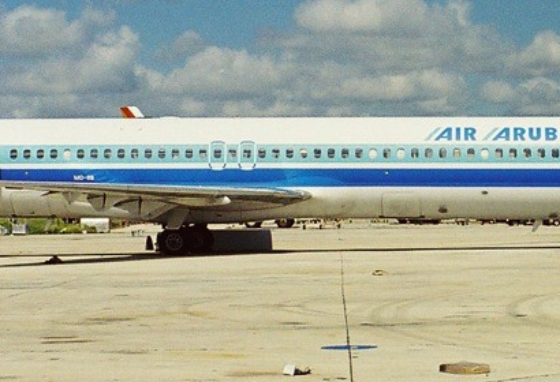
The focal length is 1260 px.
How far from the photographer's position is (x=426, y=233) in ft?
192

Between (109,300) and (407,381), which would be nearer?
(407,381)

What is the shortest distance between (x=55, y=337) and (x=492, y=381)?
22.1 ft

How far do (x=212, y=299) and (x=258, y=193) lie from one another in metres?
13.9

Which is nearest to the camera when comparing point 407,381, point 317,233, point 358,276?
point 407,381

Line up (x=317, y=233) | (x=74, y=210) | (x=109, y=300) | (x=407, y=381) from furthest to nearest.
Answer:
(x=317, y=233), (x=74, y=210), (x=109, y=300), (x=407, y=381)

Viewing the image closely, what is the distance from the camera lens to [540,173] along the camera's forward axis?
37.0 m

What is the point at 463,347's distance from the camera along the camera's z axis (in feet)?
51.3

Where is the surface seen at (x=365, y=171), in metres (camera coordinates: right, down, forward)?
(2.51, -0.58, 37.23)

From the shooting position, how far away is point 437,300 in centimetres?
2175

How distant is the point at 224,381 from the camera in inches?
515

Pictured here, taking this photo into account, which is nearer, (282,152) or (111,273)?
(111,273)

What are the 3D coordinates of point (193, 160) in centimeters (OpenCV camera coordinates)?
(-259, -92, 3758)

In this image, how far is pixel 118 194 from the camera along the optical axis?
115 ft

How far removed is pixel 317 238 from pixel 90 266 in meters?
21.2

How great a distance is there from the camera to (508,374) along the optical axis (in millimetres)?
13346

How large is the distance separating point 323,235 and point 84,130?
21.2m

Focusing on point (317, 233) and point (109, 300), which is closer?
point (109, 300)

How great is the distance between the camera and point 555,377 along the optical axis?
43.1 feet

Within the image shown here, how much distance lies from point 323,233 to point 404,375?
4685cm

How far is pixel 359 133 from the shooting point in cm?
3762

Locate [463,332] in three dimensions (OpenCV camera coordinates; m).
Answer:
(2.49, 1.92, 17.25)

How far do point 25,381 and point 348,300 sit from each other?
954 cm
